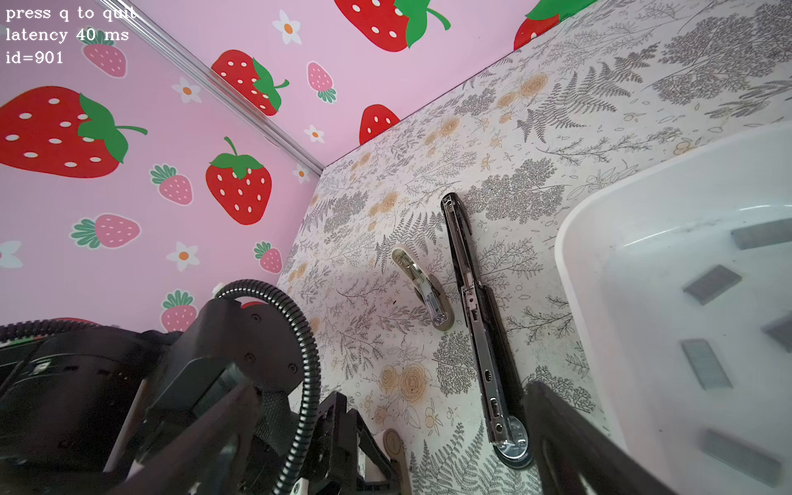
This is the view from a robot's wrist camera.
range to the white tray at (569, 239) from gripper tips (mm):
197
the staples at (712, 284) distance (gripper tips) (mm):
249
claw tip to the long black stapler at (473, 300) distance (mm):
216
